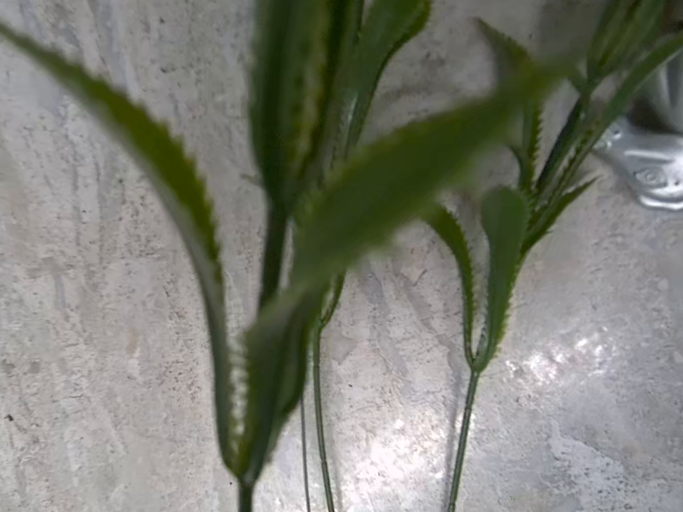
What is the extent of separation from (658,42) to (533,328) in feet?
0.237

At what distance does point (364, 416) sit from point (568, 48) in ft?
0.372

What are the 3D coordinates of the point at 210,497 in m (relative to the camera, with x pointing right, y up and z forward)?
(-0.050, -0.087, 0.175)

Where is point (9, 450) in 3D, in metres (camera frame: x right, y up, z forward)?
(-0.143, -0.079, 0.181)

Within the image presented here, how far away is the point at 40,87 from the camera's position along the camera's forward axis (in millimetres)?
159

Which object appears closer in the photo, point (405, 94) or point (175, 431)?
point (405, 94)

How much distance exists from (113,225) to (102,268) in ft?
0.053

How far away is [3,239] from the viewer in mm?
168

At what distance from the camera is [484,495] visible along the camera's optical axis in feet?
0.545

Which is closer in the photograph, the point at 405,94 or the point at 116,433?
the point at 405,94

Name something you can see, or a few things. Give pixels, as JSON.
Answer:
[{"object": "green stem", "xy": [243, 511]}]

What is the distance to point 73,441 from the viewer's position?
0.177m

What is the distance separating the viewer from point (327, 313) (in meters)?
0.159

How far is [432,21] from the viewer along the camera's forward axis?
14.8 cm

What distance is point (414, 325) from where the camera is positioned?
0.527ft

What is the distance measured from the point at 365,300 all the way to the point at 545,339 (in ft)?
0.172

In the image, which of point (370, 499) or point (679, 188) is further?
point (370, 499)

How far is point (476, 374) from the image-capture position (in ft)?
0.487
